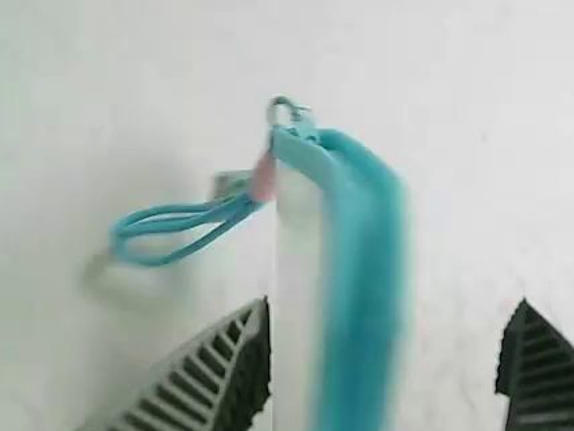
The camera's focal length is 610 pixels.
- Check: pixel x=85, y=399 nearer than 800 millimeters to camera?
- yes
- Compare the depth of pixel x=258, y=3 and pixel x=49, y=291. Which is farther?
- pixel x=258, y=3
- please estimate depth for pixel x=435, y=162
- 382 millimeters
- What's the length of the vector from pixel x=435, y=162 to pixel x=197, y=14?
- 195 millimeters
